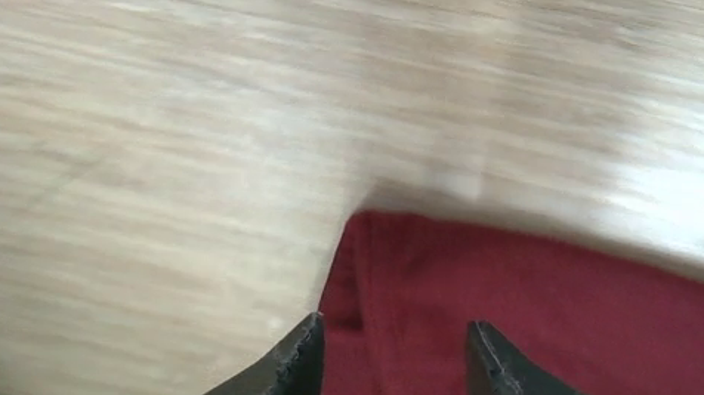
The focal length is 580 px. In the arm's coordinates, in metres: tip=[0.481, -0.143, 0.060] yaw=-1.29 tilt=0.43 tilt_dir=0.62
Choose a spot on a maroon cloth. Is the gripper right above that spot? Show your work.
Maroon cloth: pixel (670, 349)
Spot straight below the gripper: (418, 260)
Error right in the picture ≈ 0.081 m
Error up in the picture ≈ -0.023 m
Picture right, in the arm's axes = (cos(yaw), sin(yaw)) = (cos(-1.29), sin(-1.29)) = (0.277, -0.961)
Picture up, in the arm's axes = (-sin(yaw), cos(yaw)) = (0.961, 0.277)
Move = error right × picture right + error up × picture up = 0.081 × (0.277, -0.961) + (-0.023) × (0.961, 0.277) = (0.000, -0.084) m
Goal = tip + move = (0.481, -0.143) + (0.000, -0.084) = (0.481, -0.227) m
Length of the move = √(0.000² + (-0.084)²) = 0.084 m
Lined up (within 0.02 m)? 0.084 ≥ 0.02, so no
